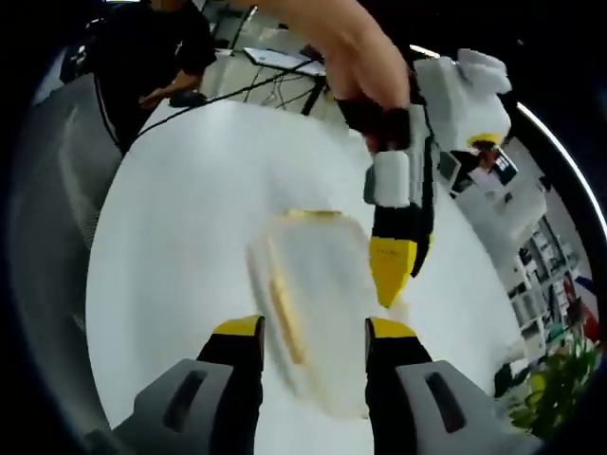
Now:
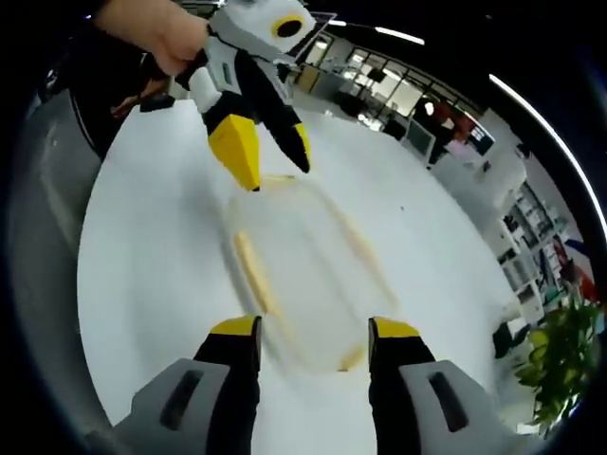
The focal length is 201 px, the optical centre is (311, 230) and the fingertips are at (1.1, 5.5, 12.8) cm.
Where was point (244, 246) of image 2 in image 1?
[276, 280]
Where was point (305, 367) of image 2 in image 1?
[326, 409]
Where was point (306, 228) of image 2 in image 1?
[341, 266]
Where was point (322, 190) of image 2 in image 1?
[359, 226]
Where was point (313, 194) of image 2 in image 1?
[349, 229]
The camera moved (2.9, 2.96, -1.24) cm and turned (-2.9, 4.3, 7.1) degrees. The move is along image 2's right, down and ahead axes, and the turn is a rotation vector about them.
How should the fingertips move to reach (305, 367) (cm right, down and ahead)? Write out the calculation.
Match in image 1: (326, 409)
Lens distortion: too large to triangulate
Depth by eye ~ 15.9 cm
Right of the camera ~ -0.5 cm
Down from the camera ~ 13.1 cm
Offset = (right, down, depth) - fingertips = (-0.5, 13.1, 15.9) - (1.1, 5.5, 12.8) = (-1.6, 7.6, 3.1) cm
Would closing now pinch that exact spot? no
